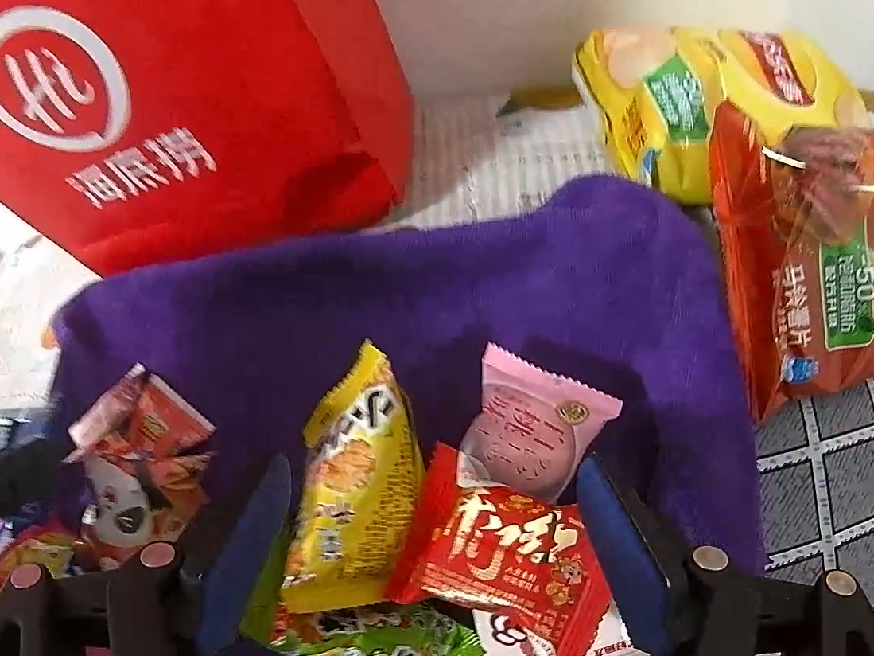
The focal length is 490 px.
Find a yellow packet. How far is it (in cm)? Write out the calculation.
Position in the image: (353, 466)
Edges: (305, 474), (420, 493)
Size in pixels = √((420 - 305)² + (493 - 474)²) = 117 px
True size ≈ 3.8 cm
Distance from the camera = focal length × true size / size in pixels = 490 × 3.8 / 117 = 15.9 cm
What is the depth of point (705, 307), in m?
0.153
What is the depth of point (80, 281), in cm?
31.7
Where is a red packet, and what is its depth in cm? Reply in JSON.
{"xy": [504, 553], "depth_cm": 12.9}
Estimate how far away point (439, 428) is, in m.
0.191
